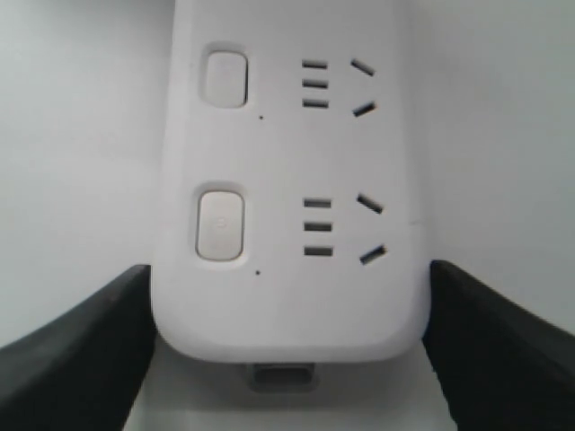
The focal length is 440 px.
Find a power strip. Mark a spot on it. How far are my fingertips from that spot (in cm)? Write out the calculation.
Where the fingertips would meet: pixel (291, 313), depth ≈ 12.0 cm
Power strip: pixel (290, 259), depth ≈ 10.7 cm
Forward = object depth - fingertip depth = 10.7 - 12.0 = -1.3 cm
Right of the fingertips ≈ 0.0 cm
Down from the fingertips ≈ -1.6 cm
Straight-line distance = √(forward² + right² + down²) = √((-1.3)² + 0.0² + (-1.6)²) = 2.1 cm
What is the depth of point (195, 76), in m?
0.120
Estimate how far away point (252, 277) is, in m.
0.105
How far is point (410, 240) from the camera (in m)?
0.114
